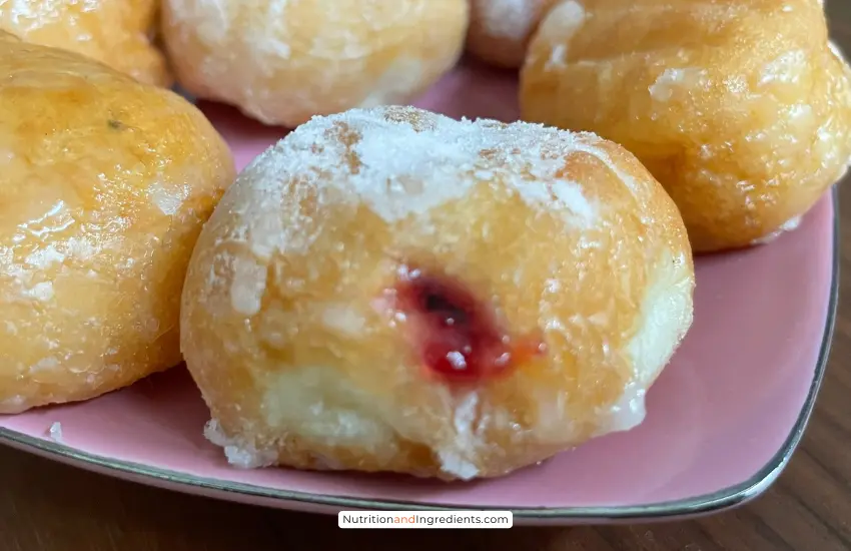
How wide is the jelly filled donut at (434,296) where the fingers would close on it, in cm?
It's about 7.3 centimeters across.
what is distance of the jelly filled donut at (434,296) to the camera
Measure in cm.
About 15.9 centimeters from the camera.
